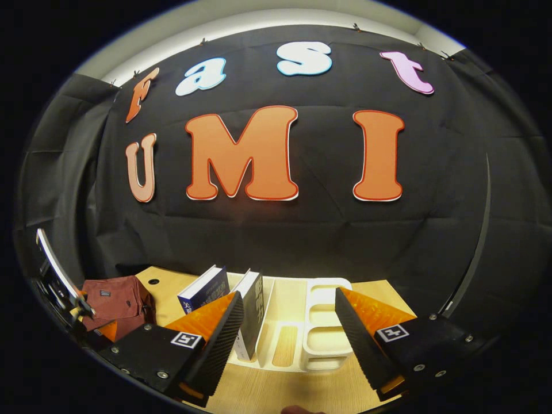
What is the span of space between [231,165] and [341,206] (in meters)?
0.338

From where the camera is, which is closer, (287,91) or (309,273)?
(287,91)

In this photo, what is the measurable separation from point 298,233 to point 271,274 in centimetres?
21.5

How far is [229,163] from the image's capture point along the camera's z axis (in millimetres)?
502

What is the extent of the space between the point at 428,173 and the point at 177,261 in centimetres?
100.6

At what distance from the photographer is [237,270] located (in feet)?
2.070

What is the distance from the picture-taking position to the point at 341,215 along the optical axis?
19.88 inches

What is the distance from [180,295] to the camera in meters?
0.250

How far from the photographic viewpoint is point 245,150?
48.8cm

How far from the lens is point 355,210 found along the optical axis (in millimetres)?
495

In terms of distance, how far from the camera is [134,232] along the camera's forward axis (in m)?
0.680

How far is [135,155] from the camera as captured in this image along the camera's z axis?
1.846 feet

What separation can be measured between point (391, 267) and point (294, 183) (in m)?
0.507

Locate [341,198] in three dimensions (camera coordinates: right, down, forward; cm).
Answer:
(18.2, -2.9, 48.9)

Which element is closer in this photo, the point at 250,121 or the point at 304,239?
the point at 250,121

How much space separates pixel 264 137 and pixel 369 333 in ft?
1.669

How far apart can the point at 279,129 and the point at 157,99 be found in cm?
56.6

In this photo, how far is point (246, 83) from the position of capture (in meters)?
0.468

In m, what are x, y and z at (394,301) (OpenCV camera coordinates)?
(0.415, 0.372, 0.467)

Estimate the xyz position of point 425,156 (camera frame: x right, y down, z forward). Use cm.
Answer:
(47.0, -18.9, 42.1)

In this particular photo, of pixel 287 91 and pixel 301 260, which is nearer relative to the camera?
pixel 287 91
